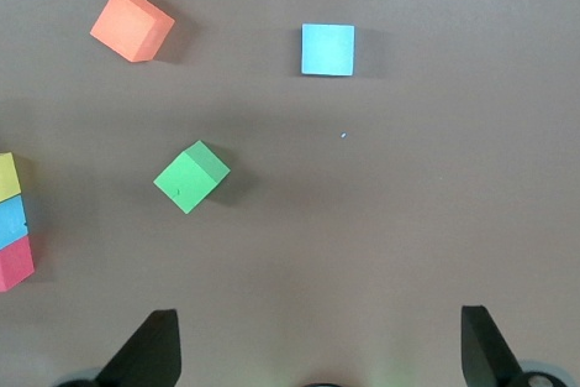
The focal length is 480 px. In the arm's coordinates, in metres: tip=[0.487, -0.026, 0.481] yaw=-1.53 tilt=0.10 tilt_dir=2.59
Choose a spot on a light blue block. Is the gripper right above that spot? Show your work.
Light blue block: pixel (328, 43)
Going straight down, the gripper lands at: (360, 114)
Error right in the picture ≈ -0.034 m
Error up in the picture ≈ 0.093 m
Picture right, in the arm's axes = (cos(yaw), sin(yaw)) = (cos(-1.53), sin(-1.53)) = (0.041, -0.999)
Picture up, in the arm's axes = (-sin(yaw), cos(yaw)) = (0.999, 0.041)
Move = error right × picture right + error up × picture up = -0.034 × (0.041, -0.999) + 0.093 × (0.999, 0.041) = (0.092, 0.038) m
Goal = tip + move = (0.487, -0.026) + (0.092, 0.038) = (0.579, 0.012) m
Length of the move = √(0.092² + 0.038²) = 0.100 m
Lined up (within 0.02 m)? 0.100 ≥ 0.02, so no
